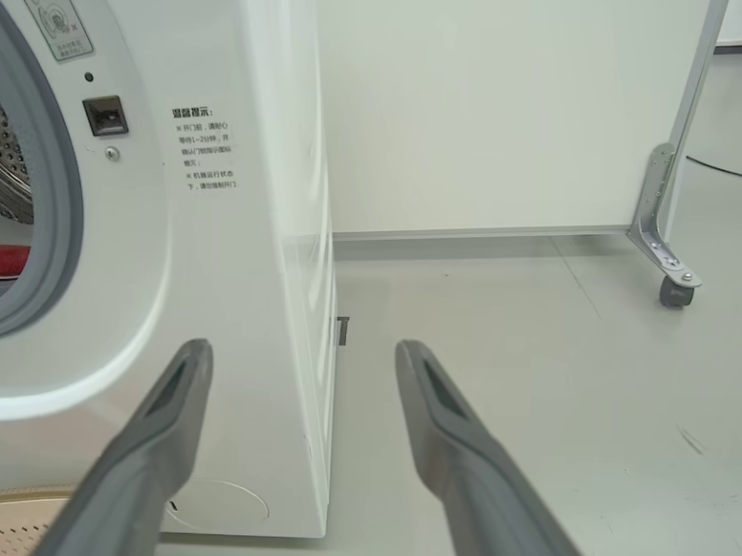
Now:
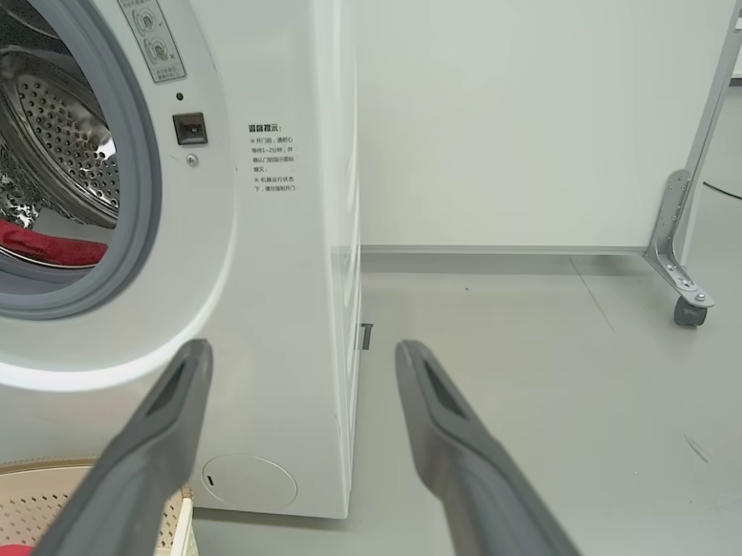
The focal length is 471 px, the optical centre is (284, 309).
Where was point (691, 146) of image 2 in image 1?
[675, 119]
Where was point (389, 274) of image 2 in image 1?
[365, 263]
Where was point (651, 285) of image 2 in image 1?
[635, 264]
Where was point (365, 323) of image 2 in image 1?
[341, 316]
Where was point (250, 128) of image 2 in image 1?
[175, 113]
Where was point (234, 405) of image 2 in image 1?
hidden
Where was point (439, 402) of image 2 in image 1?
on the gripper
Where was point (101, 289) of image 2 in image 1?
[29, 305]
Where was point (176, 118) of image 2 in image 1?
[87, 104]
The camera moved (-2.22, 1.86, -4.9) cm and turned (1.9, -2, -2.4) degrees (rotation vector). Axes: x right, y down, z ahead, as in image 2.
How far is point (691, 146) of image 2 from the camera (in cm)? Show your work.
Match in image 1: (675, 119)
Lens distortion: too large to triangulate
Depth by eye ≈ 76.4 cm
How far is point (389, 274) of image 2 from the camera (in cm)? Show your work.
Match in image 1: (365, 263)
Lens distortion: small
Corrected for the turn = (365, 263) rotated by (-1.9, 2, 2.4) degrees = (383, 282)
Parallax in y = 282 - 274 = 8 px, too small to triangulate
Depth by eye ≈ 101.7 cm
